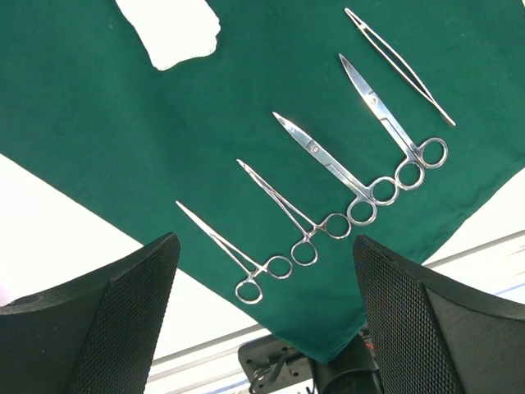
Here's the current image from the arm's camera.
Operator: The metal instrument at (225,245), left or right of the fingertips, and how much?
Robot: Left 3.9 centimetres.
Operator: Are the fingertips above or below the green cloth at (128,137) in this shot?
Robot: Below.
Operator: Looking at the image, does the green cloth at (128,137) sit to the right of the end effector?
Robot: No.
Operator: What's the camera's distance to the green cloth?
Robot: 25.2 centimetres.
